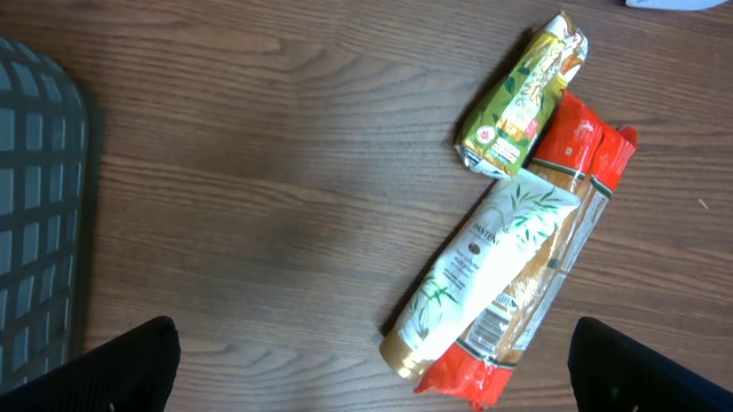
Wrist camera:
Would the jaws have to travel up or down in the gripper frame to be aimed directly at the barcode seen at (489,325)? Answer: It's down in the gripper's frame.
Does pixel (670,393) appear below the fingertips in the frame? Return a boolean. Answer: True.
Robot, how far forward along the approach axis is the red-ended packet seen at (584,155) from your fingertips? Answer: 22.6 cm or so.
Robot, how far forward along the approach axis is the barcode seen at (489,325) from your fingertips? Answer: 17.8 cm or so.
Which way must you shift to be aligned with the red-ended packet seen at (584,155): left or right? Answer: I'm going with right.
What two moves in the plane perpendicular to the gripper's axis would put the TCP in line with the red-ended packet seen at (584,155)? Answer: Go 18.1 cm right and 2.4 cm down.
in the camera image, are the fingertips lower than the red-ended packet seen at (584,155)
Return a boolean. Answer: True.
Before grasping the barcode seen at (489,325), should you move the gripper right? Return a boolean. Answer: True
